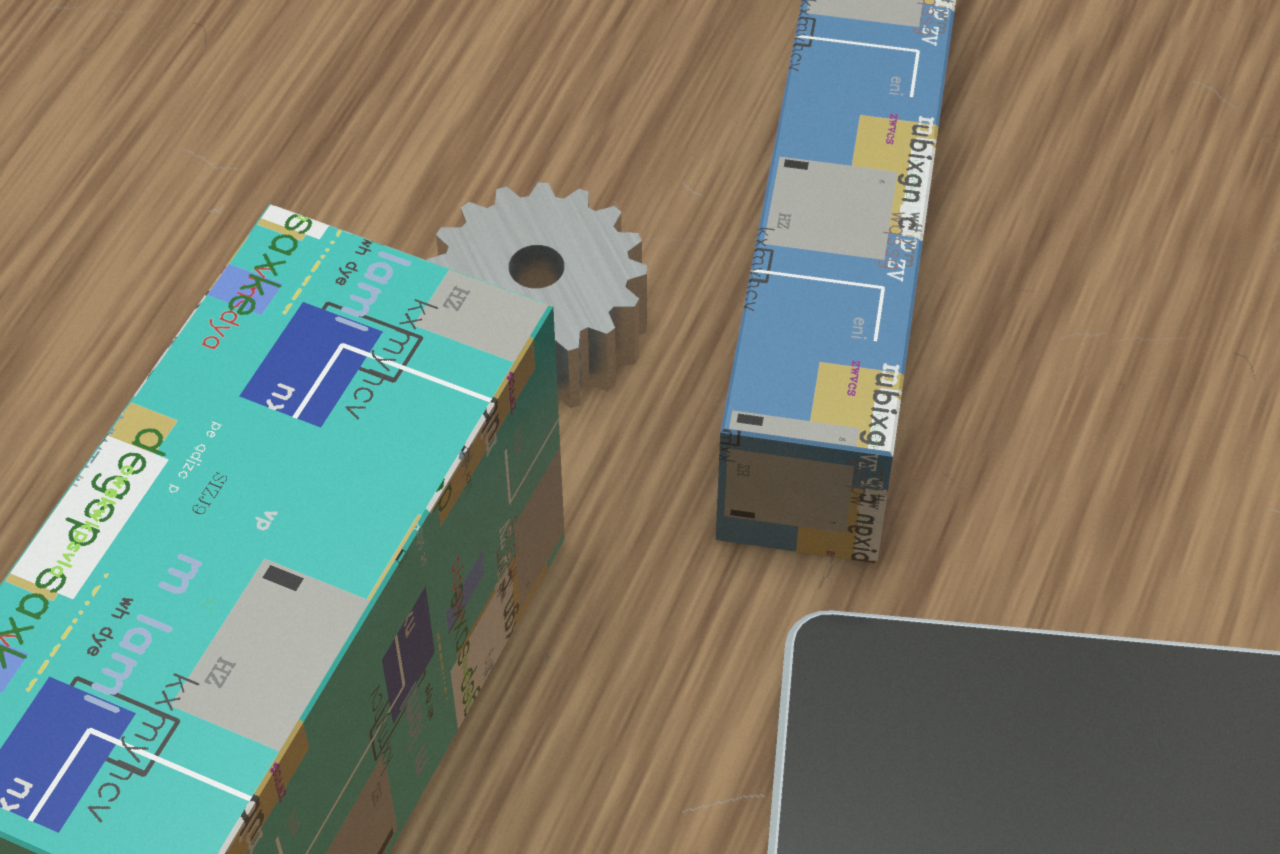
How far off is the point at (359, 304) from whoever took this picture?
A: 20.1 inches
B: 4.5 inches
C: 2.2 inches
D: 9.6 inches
A
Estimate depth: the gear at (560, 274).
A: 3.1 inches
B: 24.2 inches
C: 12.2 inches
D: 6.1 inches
B
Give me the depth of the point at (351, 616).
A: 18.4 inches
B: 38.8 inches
A
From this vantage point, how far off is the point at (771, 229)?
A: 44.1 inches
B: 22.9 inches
B
